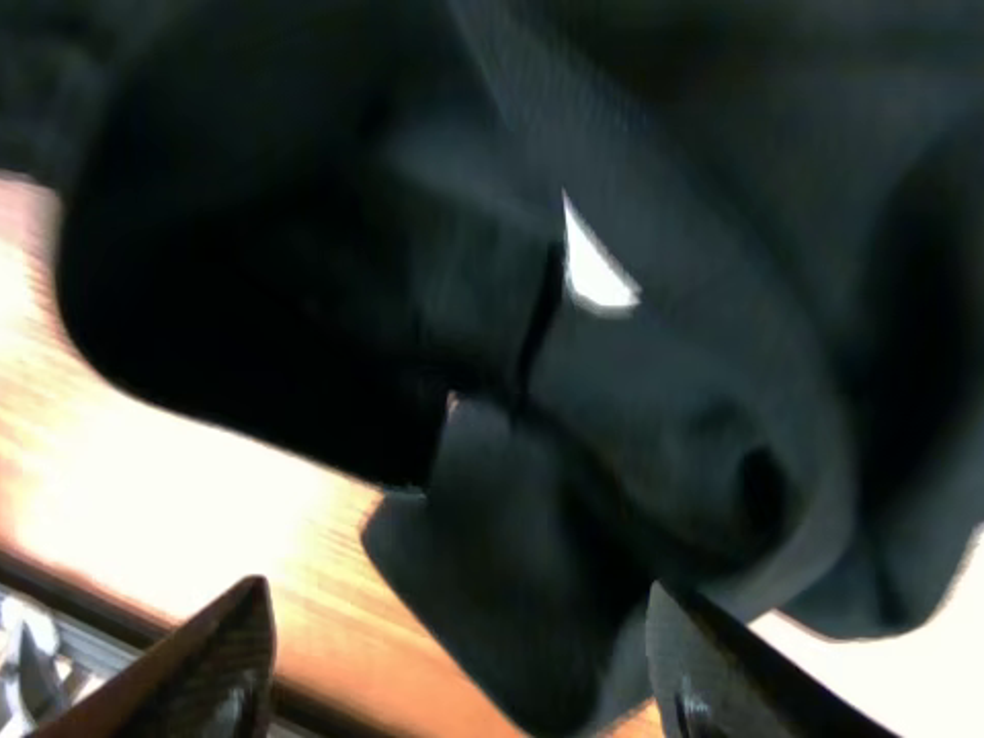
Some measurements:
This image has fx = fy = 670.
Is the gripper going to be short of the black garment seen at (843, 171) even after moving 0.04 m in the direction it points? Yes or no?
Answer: yes
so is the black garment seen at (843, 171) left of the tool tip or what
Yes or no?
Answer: no
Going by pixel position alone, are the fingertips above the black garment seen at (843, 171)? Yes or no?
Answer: no
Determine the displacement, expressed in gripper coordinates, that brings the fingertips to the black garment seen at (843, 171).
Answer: right by 0.074 m, then up by 0.052 m, then forward by 0.066 m
